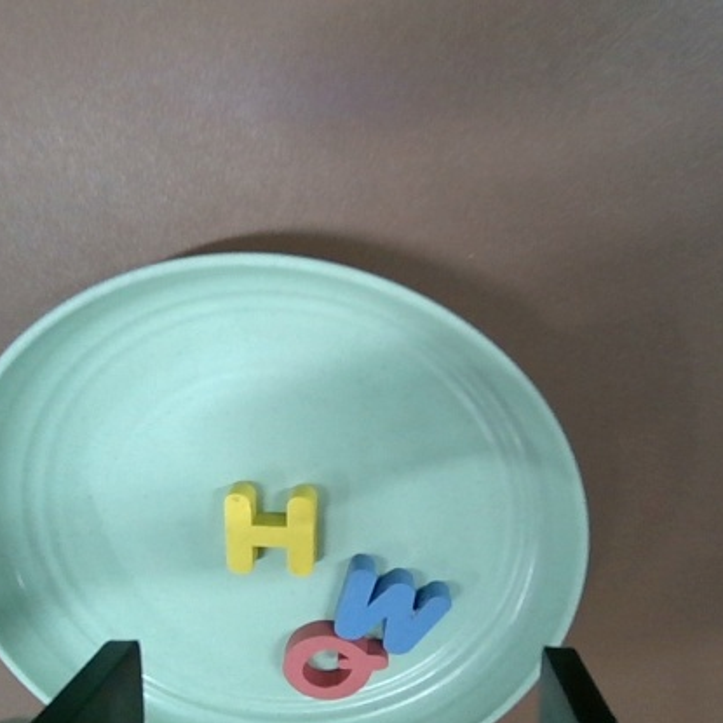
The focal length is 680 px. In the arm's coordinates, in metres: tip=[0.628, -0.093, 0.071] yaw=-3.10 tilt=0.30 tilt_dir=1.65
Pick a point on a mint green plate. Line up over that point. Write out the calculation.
Mint green plate: pixel (189, 378)
Where the gripper would land: (351, 525)
Error right in the image ~ -0.048 m
Error up in the image ~ 0.055 m
Image right, in the arm's axes = (cos(yaw), sin(yaw)) = (cos(-3.10), sin(-3.10)) = (-0.999, -0.042)
Image up, in the arm's axes = (-sin(yaw), cos(yaw)) = (0.042, -0.999)
Move = error right * image right + error up * image up = -0.048 * (-0.999, -0.042) + 0.055 * (0.042, -0.999) = (0.050, -0.053) m
Target = tip + move = (0.628, -0.093) + (0.050, -0.053) = (0.678, -0.146) m
Length of the move = sqrt(0.050**2 + (-0.053)**2) = 0.073 m
Lined up before moving (within 0.02 m)? 0.073 >= 0.02, so no
